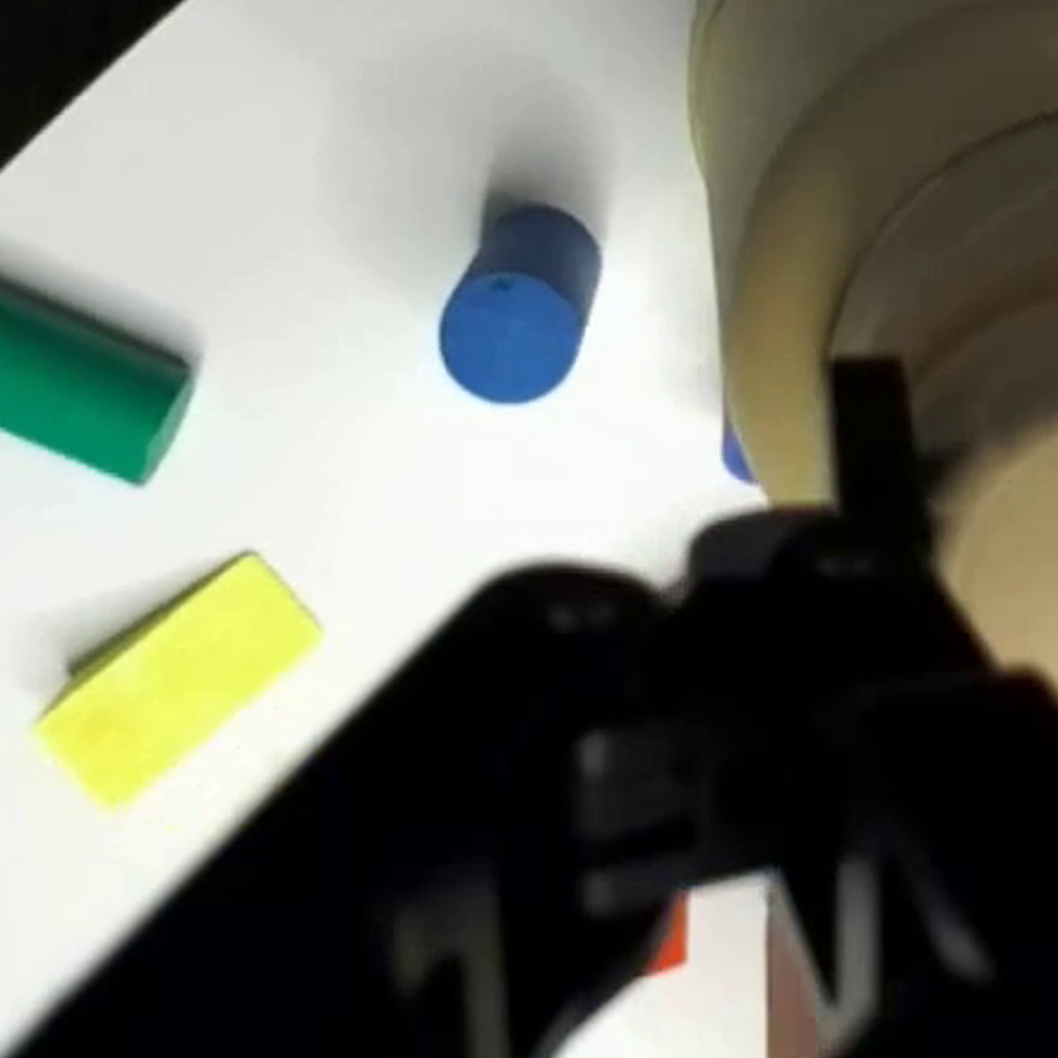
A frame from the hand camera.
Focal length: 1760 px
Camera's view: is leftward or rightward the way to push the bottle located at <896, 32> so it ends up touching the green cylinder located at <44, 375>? leftward
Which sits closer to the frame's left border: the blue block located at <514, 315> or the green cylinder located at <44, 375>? the green cylinder
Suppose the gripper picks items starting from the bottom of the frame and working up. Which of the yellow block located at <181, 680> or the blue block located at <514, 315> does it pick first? the yellow block
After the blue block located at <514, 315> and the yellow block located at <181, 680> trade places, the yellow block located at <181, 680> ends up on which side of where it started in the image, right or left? right
